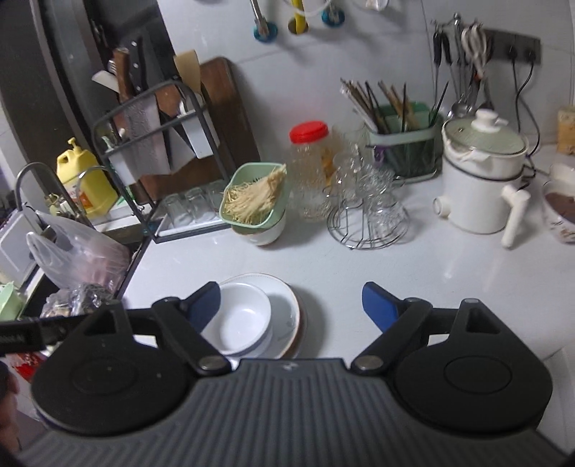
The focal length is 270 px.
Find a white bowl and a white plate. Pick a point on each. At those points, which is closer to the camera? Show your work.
White bowl: pixel (260, 237), depth ≈ 51.7 cm
White plate: pixel (288, 318), depth ≈ 37.5 cm
Comparison: 37.5 < 51.7
Closer to the camera: white plate
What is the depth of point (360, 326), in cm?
37.6
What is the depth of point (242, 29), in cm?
49.8
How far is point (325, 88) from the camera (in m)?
0.585
